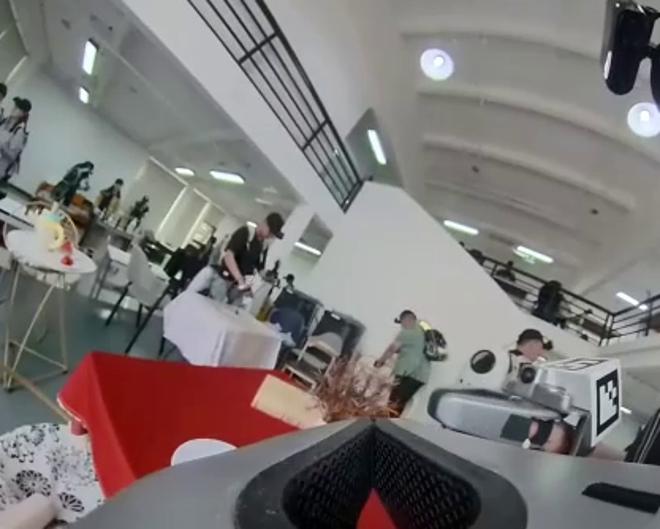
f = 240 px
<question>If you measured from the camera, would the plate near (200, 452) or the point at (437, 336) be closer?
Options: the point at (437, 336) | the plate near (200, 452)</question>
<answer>the plate near (200, 452)</answer>
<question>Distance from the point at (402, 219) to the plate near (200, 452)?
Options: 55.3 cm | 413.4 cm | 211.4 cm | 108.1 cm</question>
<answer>413.4 cm</answer>
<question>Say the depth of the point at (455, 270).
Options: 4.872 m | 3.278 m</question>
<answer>3.278 m</answer>
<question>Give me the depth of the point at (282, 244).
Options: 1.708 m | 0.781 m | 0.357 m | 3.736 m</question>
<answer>3.736 m</answer>
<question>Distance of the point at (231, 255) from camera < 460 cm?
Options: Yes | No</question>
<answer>Yes</answer>
